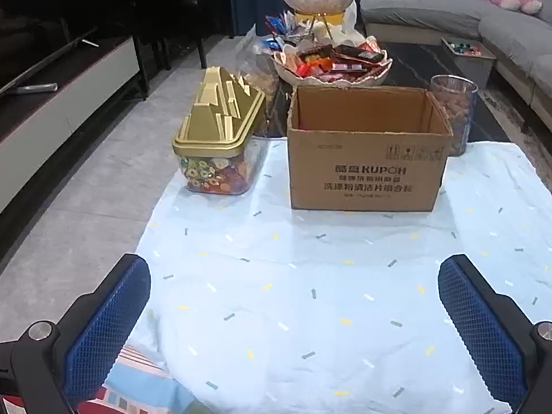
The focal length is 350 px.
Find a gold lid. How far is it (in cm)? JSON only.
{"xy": [222, 140], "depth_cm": 54.4}
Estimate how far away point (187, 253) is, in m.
0.49
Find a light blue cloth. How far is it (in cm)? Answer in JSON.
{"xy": [327, 283], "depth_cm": 44.3}
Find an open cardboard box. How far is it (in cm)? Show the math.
Position in the image: (367, 152)
Edges: (287, 148), (450, 149)
Span in the image = √((450 - 287)² + (149 - 148)²) = 163 px
True span ≈ 23.2 cm
Distance from the camera = focal length × true span / span in the image = 350 × 23.2 / 163 = 49.8 cm
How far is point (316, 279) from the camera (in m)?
0.45
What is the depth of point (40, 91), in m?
1.15
